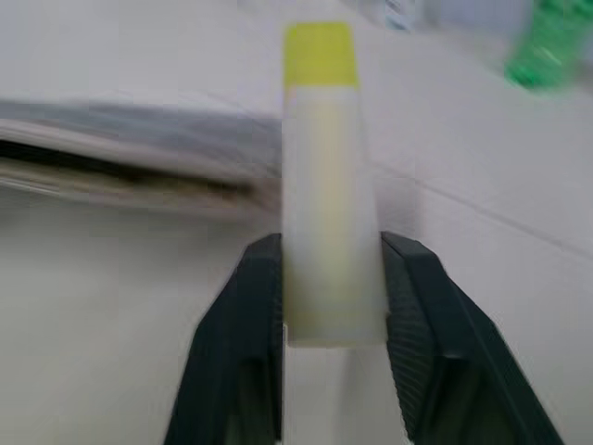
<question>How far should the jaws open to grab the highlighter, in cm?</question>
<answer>~2.3 cm</answer>
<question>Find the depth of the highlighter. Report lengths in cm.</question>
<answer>~9.4 cm</answer>
